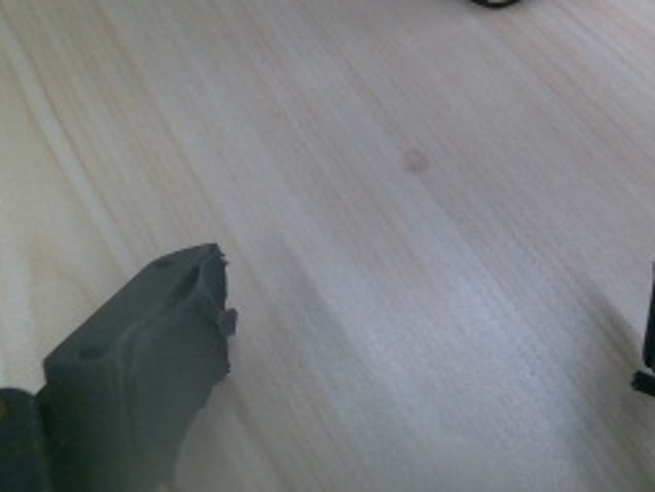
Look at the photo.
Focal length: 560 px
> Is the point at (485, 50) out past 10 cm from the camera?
yes
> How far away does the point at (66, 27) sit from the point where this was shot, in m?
Maybe 0.155 m.
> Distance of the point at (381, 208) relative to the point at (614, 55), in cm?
It's about 7.2 cm.
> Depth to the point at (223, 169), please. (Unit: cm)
Looks like 13.0 cm.
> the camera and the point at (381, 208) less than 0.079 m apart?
no
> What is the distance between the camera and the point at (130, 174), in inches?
5.2 in, roughly.
